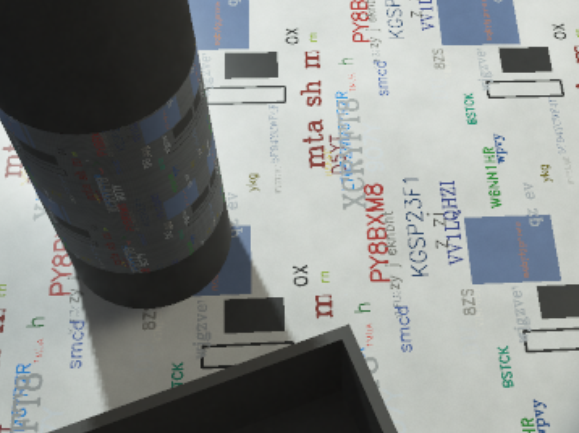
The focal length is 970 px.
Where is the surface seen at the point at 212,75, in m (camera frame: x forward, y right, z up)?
(0.616, -0.046, 0.086)

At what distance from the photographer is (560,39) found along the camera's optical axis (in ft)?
2.044

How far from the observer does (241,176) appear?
57.6 cm

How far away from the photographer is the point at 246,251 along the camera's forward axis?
549mm

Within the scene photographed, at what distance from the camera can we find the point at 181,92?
415 mm

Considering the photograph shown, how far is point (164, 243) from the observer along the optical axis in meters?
0.482

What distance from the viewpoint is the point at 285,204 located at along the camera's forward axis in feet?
1.852

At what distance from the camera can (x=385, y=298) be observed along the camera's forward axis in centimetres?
53.0

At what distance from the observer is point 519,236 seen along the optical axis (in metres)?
0.547

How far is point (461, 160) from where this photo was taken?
57.6 centimetres
